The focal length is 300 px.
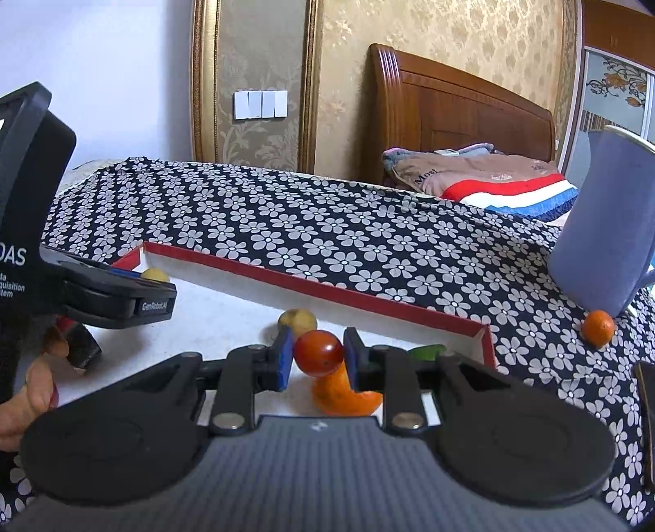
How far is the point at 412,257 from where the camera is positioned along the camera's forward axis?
34.7 cm

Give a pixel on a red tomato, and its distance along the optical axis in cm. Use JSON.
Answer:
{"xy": [319, 353], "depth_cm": 13.0}

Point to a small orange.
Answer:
(598, 329)

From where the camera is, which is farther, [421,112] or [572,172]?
[572,172]

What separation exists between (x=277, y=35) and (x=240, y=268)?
0.880m

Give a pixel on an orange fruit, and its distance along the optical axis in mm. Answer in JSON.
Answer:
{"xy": [343, 395], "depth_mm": 162}

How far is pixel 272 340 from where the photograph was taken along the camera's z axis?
227mm

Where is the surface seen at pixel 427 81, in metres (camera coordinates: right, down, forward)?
(0.451, -0.739, 1.048)

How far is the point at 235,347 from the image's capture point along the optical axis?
0.220m

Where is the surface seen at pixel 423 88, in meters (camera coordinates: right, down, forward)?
(0.429, -0.700, 1.049)

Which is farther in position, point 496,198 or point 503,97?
point 503,97

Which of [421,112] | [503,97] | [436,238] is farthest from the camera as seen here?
[503,97]

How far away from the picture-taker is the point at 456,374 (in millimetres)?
73

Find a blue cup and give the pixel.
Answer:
(602,228)

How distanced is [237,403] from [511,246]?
448 millimetres

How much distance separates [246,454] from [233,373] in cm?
3.3

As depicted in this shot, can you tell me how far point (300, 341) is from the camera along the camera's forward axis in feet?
0.445

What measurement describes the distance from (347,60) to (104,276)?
112.9 cm

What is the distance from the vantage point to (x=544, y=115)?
1.581m

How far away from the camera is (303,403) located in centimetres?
18.6

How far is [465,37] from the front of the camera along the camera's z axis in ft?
3.535
